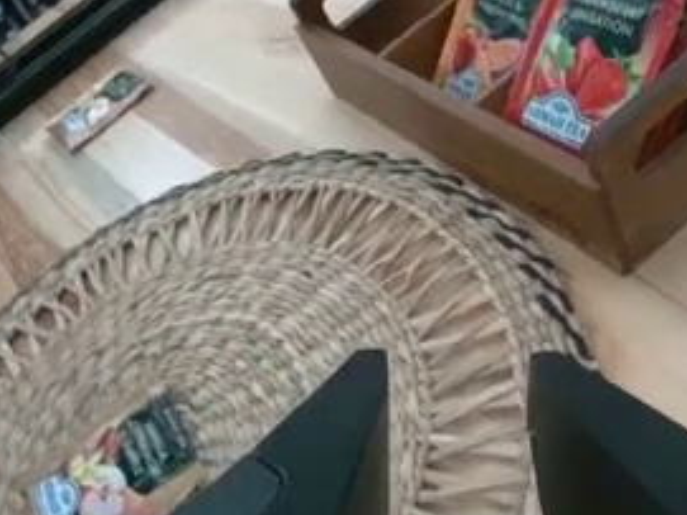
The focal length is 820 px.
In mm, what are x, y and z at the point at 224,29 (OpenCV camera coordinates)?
(-91, -176, 632)

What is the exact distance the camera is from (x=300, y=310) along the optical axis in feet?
1.21

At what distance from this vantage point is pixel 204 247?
1.440 ft

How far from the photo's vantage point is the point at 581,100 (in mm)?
305

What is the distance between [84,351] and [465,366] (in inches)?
8.32

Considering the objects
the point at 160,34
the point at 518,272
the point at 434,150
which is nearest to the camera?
the point at 518,272

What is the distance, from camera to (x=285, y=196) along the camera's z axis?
43.4 centimetres

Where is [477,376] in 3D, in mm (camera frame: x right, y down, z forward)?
(49, 43, 300)

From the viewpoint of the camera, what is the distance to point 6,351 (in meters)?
0.46

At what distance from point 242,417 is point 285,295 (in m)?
0.06

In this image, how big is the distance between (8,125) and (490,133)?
1.645 feet

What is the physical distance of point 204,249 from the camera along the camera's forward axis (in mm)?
437

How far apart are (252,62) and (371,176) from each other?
20.1 centimetres

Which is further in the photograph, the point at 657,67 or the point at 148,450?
the point at 148,450

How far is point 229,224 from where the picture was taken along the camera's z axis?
0.44 metres

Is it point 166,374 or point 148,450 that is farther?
point 166,374

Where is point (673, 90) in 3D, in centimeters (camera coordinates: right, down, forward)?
(11.3, -5.7, 27.5)

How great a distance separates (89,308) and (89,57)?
0.34 meters

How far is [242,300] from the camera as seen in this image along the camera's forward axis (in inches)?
15.46

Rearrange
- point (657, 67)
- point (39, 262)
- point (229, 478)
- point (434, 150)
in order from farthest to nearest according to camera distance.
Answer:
point (39, 262), point (434, 150), point (657, 67), point (229, 478)

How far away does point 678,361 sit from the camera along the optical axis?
0.27 metres

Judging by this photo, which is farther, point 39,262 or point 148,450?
point 39,262
